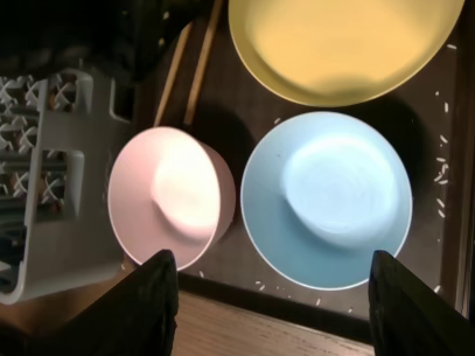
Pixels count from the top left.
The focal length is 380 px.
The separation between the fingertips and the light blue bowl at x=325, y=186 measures 8.2 in.
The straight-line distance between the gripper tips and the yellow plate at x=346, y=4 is 10.3 in.
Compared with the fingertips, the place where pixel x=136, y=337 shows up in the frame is lower.
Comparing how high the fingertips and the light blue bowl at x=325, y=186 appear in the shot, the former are lower.
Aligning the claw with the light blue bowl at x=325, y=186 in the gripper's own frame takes 1.7 in right and 3.3 in down.
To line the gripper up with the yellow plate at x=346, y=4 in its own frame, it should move 2.4 in right and 1.9 in up.
